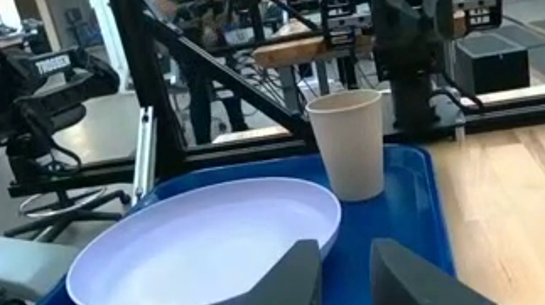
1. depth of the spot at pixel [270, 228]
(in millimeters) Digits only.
545
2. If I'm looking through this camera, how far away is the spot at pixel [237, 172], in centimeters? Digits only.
71.1
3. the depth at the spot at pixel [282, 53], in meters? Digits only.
1.916
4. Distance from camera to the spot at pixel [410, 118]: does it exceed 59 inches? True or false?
false
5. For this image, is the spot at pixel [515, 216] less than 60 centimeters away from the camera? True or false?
true
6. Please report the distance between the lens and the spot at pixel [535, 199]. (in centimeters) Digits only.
50.1
